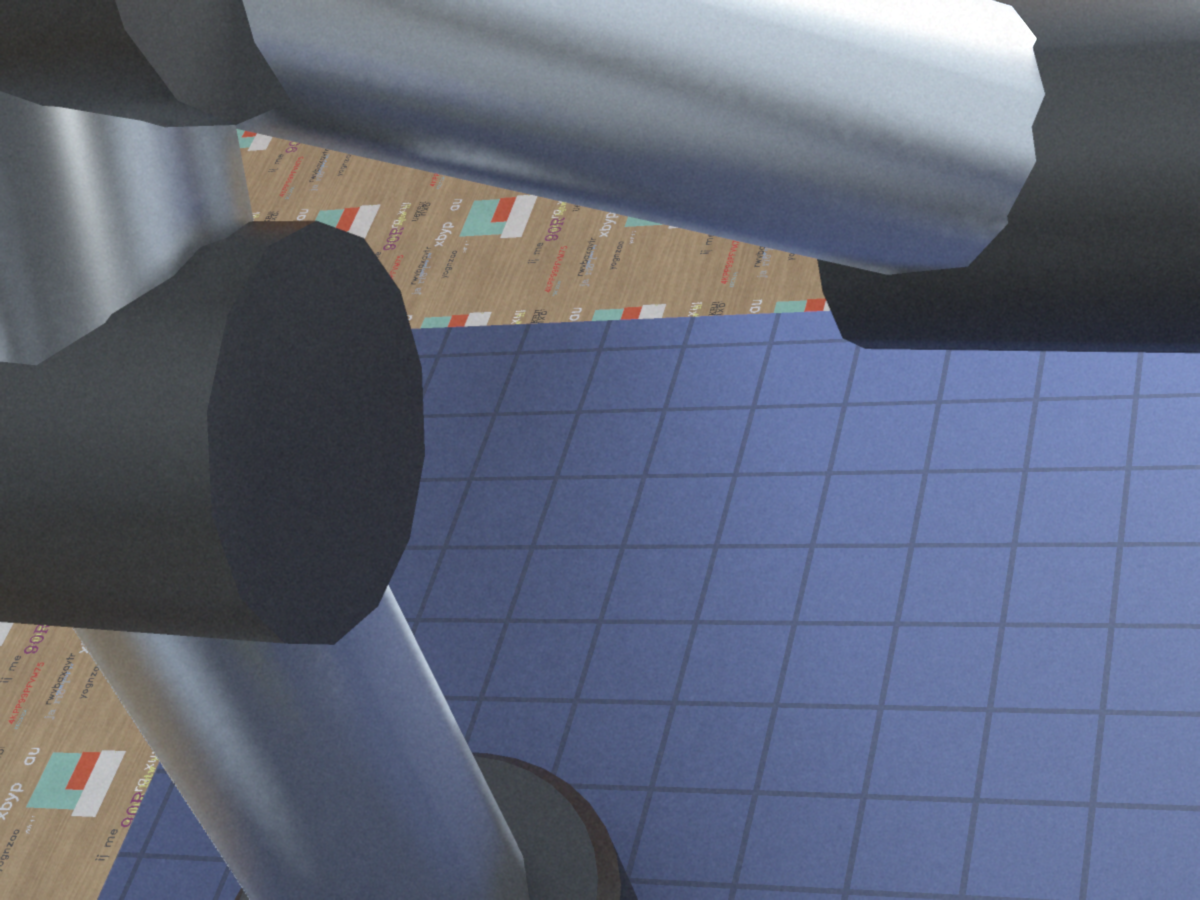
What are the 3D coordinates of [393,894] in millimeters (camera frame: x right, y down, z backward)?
(-41, 87, -437)

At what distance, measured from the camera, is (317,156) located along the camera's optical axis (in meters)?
2.332

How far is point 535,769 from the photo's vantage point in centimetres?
50.4

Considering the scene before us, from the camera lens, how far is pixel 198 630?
363 millimetres

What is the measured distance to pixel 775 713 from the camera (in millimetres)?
540

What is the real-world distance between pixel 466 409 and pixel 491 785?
6.90 inches

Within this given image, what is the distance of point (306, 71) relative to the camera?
351mm

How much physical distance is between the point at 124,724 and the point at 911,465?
1325mm

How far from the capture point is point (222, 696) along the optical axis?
391 mm

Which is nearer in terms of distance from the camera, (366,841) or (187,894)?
(366,841)

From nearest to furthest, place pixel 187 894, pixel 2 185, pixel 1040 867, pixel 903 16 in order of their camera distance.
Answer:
pixel 2 185
pixel 903 16
pixel 1040 867
pixel 187 894

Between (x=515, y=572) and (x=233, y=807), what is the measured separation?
0.633 feet

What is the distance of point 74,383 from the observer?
0.348 m

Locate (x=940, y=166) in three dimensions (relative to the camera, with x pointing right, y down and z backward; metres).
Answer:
(0.060, -0.050, -0.391)

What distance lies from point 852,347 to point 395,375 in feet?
0.853

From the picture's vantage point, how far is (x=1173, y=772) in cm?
49.7

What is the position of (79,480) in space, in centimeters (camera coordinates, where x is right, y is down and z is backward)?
(-8.1, 0.5, -34.7)

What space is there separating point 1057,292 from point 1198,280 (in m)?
0.025

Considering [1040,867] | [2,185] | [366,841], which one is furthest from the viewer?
[1040,867]

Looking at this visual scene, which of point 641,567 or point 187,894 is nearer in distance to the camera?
point 187,894

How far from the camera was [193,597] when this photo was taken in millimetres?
351

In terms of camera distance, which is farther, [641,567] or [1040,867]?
[641,567]

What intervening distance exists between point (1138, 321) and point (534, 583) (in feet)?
0.748
